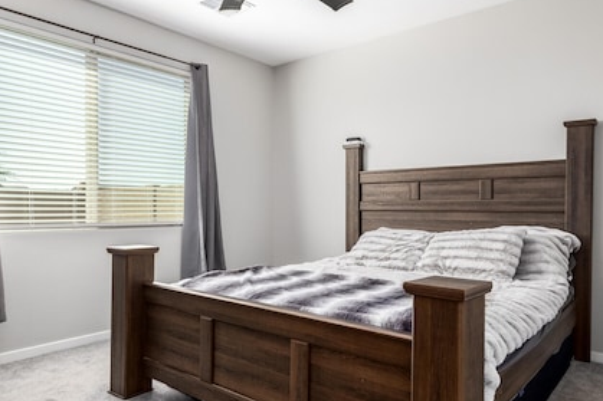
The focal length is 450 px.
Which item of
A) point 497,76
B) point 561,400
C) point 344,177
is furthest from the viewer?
point 344,177

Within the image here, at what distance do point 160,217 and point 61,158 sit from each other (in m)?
0.90

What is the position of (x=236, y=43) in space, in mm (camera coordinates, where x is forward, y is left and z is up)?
(4302, 589, 1468)

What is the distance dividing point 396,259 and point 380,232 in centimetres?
46

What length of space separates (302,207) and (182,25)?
1.98m

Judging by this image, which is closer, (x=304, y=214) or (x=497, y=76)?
(x=497, y=76)

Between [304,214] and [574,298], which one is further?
[304,214]

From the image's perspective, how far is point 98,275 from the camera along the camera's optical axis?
359 centimetres

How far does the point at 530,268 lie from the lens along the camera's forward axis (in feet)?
8.46

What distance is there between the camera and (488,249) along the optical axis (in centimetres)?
264

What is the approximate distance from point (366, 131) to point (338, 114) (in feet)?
1.26

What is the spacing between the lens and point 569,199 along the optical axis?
2.81 metres

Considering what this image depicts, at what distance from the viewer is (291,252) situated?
470 cm

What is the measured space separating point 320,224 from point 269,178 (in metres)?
0.84

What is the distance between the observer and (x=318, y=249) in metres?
4.45

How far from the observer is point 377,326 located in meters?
1.59

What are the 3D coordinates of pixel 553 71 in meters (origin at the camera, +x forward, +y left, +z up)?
(2.99, -1.76, 0.91)

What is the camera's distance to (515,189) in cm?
308

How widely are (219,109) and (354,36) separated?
4.75ft

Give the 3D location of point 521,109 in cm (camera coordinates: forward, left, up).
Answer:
(313, -161, 66)

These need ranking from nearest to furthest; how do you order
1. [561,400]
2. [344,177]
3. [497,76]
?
[561,400] → [497,76] → [344,177]

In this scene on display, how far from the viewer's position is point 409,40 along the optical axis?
3.79m

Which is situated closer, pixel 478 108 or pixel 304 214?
pixel 478 108
